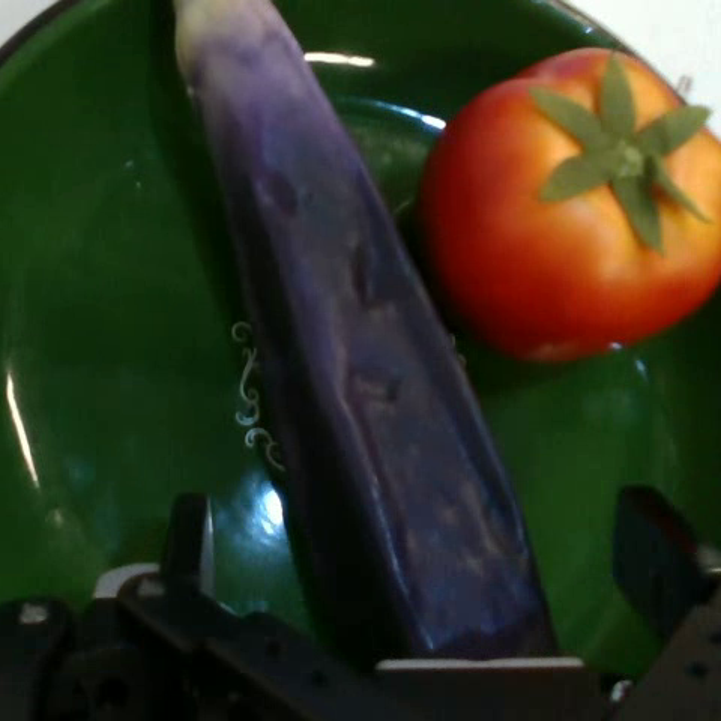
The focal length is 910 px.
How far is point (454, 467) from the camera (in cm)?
19.9
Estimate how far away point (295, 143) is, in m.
0.21
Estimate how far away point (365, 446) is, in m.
0.20
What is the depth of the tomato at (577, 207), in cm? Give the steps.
True size: about 6.8 cm
Endpoints: (511, 78), (645, 337)
Apparent size = sqrt((645 - 511)^2 + (337 - 78)^2) = 292 px
Distance = focal length * true size / apparent size = 910 * 6.8 / 292 = 21.2 cm
